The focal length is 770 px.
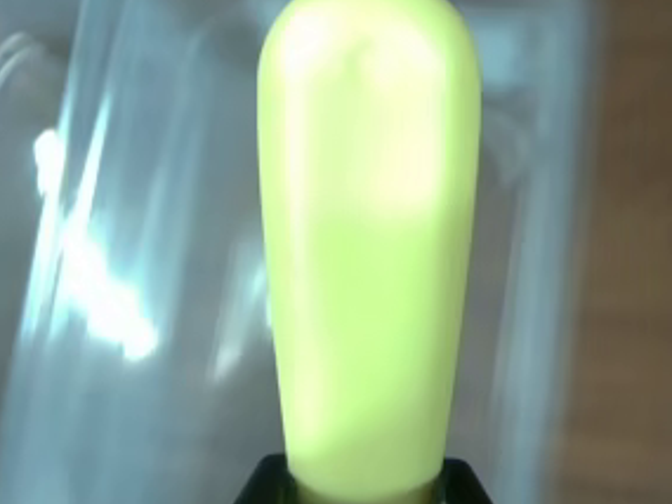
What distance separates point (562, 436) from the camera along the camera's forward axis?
269mm

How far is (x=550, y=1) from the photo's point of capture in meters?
0.290

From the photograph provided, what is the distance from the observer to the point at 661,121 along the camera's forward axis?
27.3 centimetres

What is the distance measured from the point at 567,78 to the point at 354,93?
232 mm

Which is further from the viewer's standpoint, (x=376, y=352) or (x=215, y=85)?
(x=215, y=85)

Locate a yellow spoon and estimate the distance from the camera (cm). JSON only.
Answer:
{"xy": [369, 239], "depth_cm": 7.8}

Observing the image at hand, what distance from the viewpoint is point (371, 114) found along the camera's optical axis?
0.075 metres

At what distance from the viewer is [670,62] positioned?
27.5 centimetres

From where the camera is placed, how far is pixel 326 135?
0.076m

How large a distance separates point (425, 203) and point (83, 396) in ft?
0.890

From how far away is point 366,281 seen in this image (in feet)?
0.262

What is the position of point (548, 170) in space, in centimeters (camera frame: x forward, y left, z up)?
(28.2, -7.9, 3.0)

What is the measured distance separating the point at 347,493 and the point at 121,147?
10.52 inches

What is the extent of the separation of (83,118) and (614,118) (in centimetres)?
22.0

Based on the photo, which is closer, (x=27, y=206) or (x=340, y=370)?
(x=340, y=370)

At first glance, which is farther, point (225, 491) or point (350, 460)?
point (225, 491)

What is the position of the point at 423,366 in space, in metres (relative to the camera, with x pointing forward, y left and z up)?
(0.083, -0.009, -0.012)

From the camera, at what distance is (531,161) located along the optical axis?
28.3 cm
